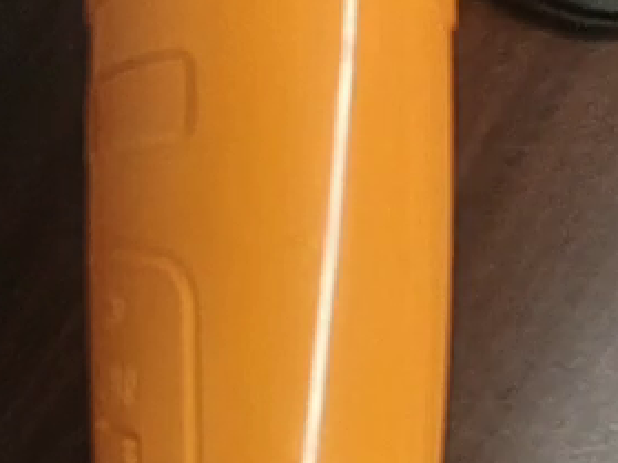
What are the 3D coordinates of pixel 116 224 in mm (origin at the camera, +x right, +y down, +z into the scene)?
(-16, -1, 61)

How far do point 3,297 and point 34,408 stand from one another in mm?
36

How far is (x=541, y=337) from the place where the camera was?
0.208m

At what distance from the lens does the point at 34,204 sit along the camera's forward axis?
0.221 meters

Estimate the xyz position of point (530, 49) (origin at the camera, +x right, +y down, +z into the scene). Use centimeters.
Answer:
(6.7, -5.6, 21.7)

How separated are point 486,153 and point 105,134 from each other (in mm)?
168

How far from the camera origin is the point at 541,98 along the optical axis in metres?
0.215

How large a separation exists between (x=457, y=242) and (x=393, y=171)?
15.7cm

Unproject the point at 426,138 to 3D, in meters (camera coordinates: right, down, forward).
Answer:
(0.010, -0.008, 0.063)

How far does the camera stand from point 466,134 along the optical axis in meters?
0.216

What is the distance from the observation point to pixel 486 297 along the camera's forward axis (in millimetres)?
211

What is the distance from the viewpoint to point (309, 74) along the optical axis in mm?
57

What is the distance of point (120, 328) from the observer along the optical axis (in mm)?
61

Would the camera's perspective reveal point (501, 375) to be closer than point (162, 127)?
No

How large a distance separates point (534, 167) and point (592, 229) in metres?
0.025

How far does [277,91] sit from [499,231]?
0.166 m

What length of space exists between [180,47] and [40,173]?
0.179 metres

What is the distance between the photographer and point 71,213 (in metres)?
0.220

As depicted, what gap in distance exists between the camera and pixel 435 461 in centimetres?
6.6

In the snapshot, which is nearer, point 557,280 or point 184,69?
point 184,69

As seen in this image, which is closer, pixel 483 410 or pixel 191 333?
pixel 191 333
